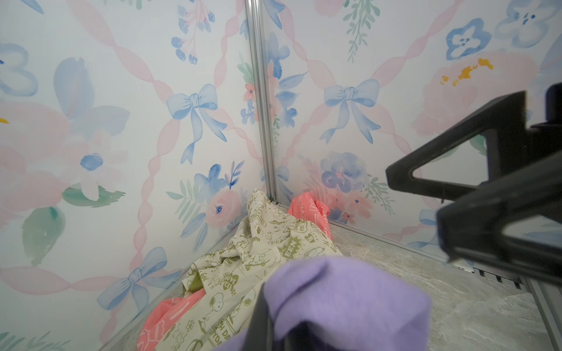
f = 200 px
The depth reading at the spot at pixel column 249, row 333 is 2.5 in.
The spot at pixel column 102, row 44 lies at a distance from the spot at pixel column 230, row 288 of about 17.9 in.
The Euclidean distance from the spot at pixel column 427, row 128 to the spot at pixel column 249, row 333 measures 22.2 in.
